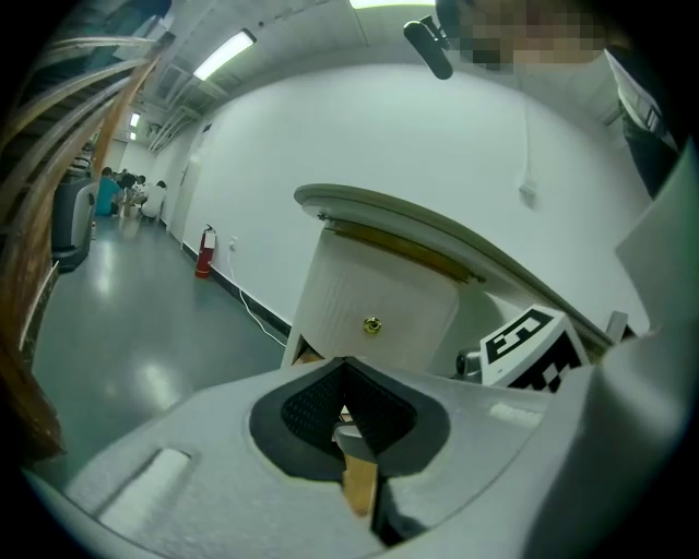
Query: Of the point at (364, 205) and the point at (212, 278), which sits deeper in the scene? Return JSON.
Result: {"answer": "point at (212, 278)"}
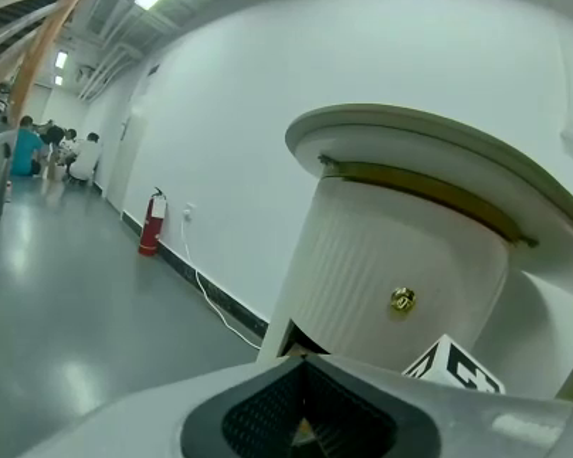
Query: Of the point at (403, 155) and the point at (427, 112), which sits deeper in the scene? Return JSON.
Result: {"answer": "point at (403, 155)"}
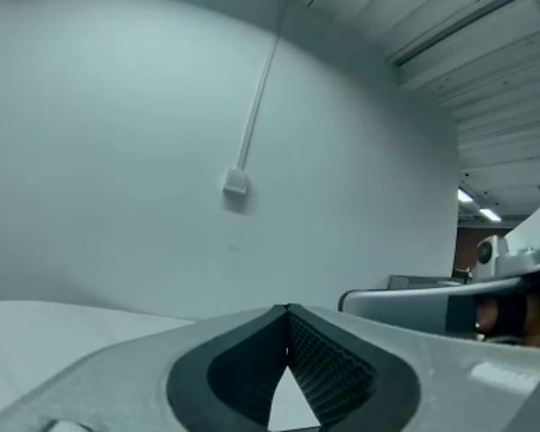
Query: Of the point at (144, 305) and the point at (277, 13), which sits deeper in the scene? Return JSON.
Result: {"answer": "point at (277, 13)"}
